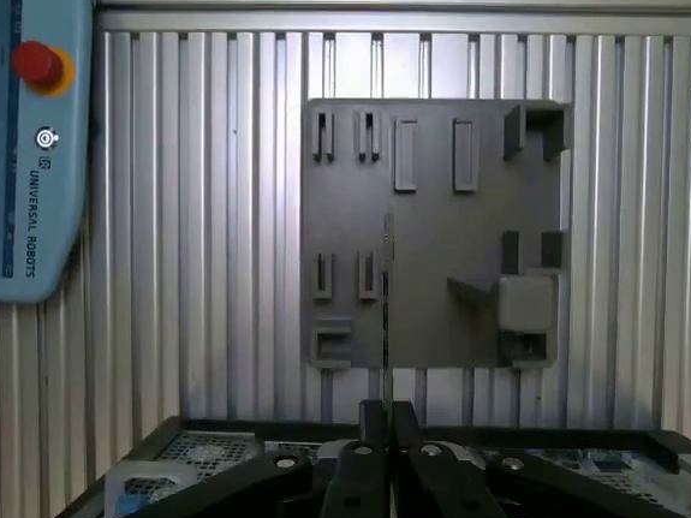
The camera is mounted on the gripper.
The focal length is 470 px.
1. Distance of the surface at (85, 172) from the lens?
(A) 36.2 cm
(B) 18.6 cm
(A)
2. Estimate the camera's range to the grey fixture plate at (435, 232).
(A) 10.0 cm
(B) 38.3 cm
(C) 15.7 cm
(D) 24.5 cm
(B)
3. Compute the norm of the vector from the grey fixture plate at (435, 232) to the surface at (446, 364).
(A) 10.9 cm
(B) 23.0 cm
(A)
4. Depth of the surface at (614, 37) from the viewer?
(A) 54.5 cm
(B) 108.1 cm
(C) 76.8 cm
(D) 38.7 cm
(D)
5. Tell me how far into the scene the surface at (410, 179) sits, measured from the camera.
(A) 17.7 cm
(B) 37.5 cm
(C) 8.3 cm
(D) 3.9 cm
(B)
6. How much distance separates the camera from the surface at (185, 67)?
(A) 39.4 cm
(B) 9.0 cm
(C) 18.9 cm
(A)
